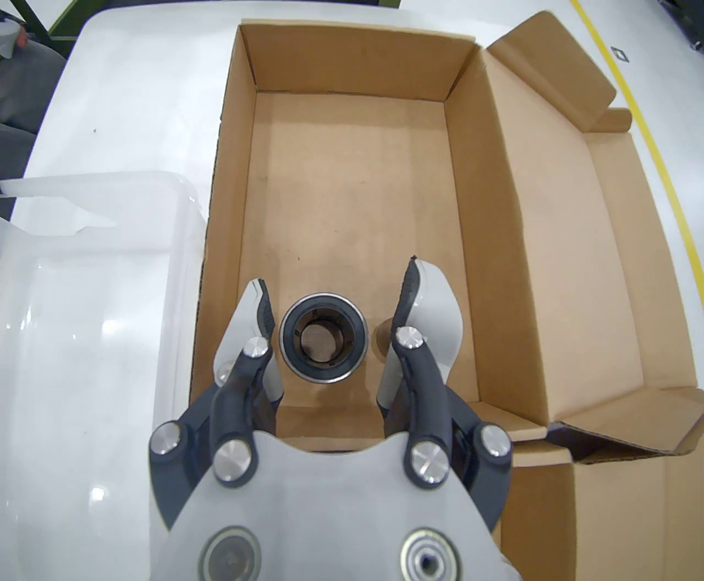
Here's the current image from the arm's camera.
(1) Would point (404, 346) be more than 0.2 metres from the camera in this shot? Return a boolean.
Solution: false
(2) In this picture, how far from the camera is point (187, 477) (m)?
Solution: The depth is 0.061 metres.
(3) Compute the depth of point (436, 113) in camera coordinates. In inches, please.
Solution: About 10.9 inches from the camera.
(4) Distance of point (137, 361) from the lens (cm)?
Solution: The camera is 20.9 centimetres from point (137, 361).
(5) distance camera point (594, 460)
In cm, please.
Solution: It's 14.2 centimetres away.
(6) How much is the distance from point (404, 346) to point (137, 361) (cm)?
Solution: Approximately 22.6 centimetres.
